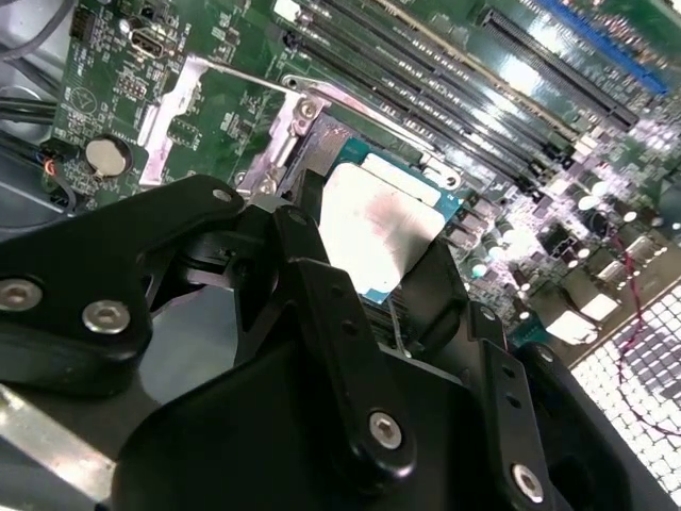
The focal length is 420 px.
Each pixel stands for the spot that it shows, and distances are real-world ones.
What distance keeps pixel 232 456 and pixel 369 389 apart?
22mm

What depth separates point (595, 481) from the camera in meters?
0.08

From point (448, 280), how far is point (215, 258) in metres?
0.07

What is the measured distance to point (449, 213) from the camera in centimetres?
14.5

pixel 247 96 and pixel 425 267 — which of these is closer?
pixel 425 267

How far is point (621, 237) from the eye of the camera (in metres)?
0.23

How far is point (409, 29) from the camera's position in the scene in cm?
18.3

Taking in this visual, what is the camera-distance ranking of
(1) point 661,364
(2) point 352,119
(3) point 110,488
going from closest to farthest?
1. (3) point 110,488
2. (2) point 352,119
3. (1) point 661,364

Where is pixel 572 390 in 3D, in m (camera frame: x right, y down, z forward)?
(0.057, 0.033, 0.101)

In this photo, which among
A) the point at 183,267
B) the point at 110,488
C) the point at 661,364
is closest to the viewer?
the point at 110,488

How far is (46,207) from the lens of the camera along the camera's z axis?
22.7 centimetres

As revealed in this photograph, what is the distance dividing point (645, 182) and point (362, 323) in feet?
0.71

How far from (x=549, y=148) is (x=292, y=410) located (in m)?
0.19

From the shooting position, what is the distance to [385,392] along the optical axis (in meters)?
0.07

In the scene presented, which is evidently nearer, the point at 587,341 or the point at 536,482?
the point at 536,482

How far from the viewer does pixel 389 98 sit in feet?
0.65

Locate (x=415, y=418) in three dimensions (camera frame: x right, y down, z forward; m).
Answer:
(0.014, 0.030, 0.075)

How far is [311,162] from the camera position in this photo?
213 millimetres

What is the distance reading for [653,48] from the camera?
15.3 cm

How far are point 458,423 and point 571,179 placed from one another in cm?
16.8

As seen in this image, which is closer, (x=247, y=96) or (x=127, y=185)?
(x=247, y=96)

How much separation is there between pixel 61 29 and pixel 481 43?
19.8 centimetres

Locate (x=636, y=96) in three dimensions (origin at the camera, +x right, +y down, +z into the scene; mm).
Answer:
(141, -74, 198)
